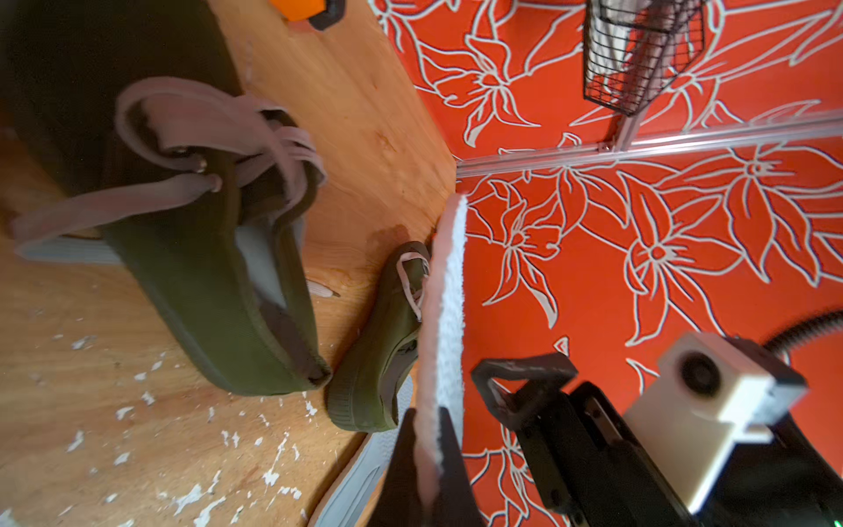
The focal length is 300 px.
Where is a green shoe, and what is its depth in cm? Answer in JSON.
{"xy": [379, 359], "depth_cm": 30.9}
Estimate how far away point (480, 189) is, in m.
0.845
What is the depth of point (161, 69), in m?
0.142
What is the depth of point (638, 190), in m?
0.694
